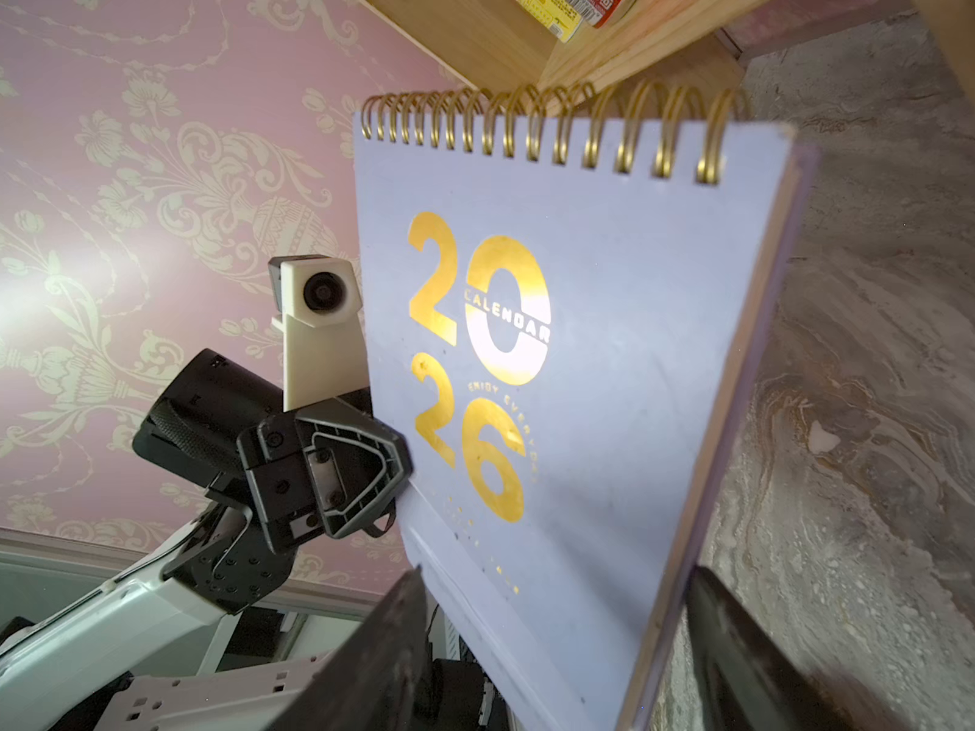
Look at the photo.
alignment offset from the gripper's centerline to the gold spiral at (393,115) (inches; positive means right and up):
-1.9, 3.7
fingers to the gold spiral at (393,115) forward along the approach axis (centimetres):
7.8
